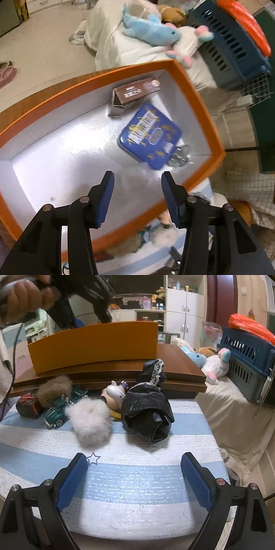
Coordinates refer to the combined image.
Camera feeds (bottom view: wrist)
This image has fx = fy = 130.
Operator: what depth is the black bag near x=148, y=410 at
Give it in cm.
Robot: 11.5 cm
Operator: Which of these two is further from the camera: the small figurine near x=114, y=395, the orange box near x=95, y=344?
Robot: the orange box
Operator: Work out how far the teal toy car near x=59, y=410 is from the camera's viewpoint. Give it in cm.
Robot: 14.5 cm
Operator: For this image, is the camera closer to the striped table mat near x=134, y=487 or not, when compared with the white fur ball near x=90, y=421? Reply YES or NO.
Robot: YES
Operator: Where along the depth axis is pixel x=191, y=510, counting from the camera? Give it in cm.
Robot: 7.8 cm
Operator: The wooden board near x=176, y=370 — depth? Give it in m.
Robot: 0.186 m
